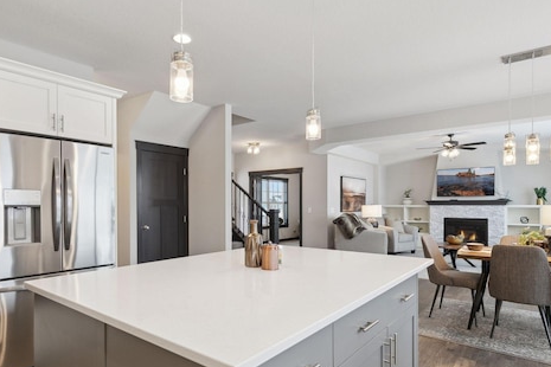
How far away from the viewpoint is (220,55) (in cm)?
350

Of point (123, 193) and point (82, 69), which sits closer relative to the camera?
point (82, 69)

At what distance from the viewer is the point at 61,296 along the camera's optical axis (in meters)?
1.34

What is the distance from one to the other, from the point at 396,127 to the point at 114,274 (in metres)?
5.37

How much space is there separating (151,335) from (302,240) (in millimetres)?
7431

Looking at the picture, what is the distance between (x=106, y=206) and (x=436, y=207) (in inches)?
346

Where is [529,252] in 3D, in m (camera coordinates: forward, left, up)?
(3.21, -2.11, -0.59)

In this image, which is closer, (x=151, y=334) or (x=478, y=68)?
(x=151, y=334)

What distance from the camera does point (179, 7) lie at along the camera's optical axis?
2.66 meters

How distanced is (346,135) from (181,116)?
122 inches

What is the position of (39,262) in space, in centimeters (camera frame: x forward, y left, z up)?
(265, 181, -60)

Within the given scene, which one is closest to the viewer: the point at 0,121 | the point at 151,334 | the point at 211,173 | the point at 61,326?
the point at 151,334

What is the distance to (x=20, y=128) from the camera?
2.66 meters

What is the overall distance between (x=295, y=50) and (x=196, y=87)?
1.40m

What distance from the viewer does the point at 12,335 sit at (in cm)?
248

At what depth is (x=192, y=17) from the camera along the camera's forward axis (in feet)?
9.16

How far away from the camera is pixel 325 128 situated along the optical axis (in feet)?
23.1

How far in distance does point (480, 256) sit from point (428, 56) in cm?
199

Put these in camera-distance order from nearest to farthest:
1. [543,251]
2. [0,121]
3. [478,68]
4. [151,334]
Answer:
[151,334] < [0,121] < [543,251] < [478,68]

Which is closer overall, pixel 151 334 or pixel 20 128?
pixel 151 334

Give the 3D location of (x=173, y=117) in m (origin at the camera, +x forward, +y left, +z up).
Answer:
(4.96, 1.39, 0.88)

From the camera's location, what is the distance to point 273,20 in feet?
9.50

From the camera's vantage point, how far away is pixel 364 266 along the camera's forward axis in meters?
2.04
